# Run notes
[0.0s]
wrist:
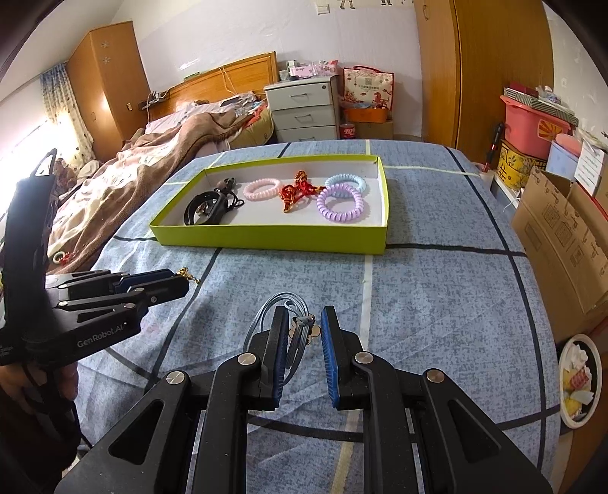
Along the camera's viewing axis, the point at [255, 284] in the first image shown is 20.3 cm out.
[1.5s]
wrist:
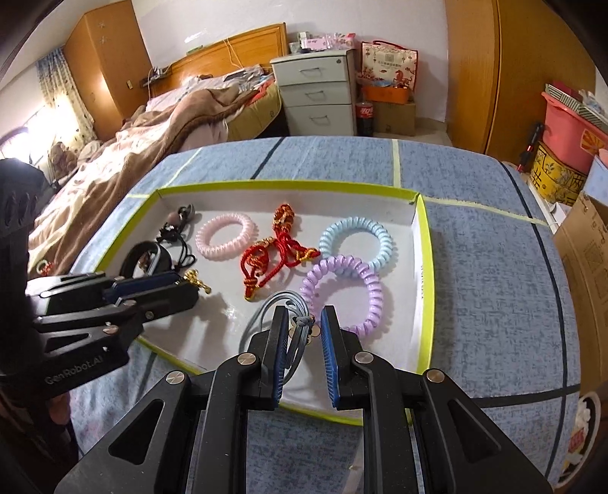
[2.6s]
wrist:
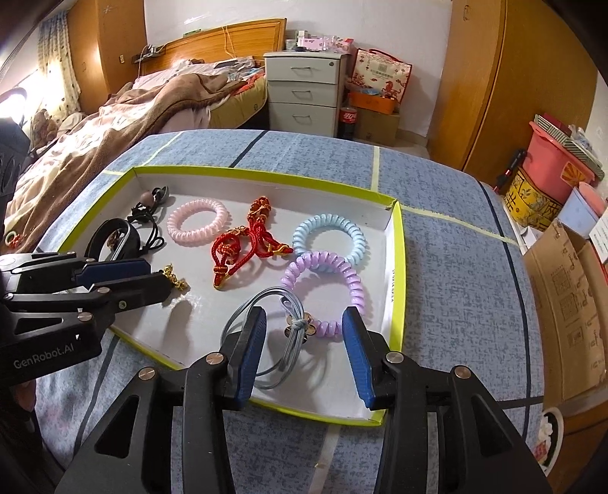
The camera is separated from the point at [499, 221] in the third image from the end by 20.2 cm.
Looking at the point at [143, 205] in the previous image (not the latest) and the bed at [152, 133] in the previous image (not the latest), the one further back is the bed at [152, 133] in the previous image (not the latest).
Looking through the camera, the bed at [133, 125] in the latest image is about 54.9 cm away.
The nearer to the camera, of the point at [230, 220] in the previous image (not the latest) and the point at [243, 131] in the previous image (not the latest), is the point at [230, 220] in the previous image (not the latest).
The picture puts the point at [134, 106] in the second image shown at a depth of 140.6 cm.
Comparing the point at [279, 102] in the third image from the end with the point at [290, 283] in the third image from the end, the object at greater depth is the point at [279, 102] in the third image from the end.
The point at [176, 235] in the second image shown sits 20.1 cm from the camera.
